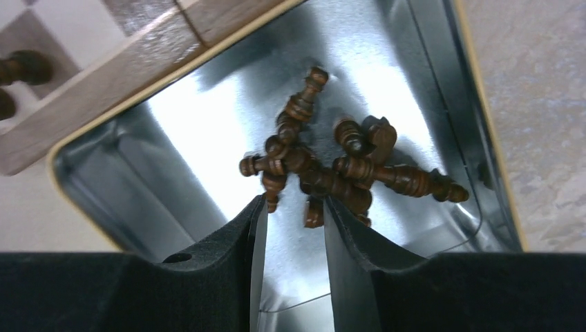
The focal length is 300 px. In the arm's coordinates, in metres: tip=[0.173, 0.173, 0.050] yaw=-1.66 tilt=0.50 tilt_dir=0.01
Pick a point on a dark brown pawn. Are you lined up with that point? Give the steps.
Dark brown pawn: at (255, 164)
Spot straight below the gripper: (297, 183)
Offset right in the picture ≈ -0.026 m
Offset up in the picture ≈ 0.008 m
Picture right, in the arm's axes = (cos(yaw), sin(yaw)) = (cos(-1.66), sin(-1.66)) = (-0.089, -0.996)
Picture up, in the arm's axes = (-sin(yaw), cos(yaw)) = (0.996, -0.089)
Move = offset right × picture right + offset up × picture up = -0.026 × (-0.089, -0.996) + 0.008 × (0.996, -0.089) = (0.010, 0.025) m
Target = tip + move = (0.173, 0.173) + (0.010, 0.025) = (0.183, 0.198) m
Length of the move = √(0.010² + 0.025²) = 0.027 m
Lined up (within 0.02 m)? 0.027 ≥ 0.02, so no
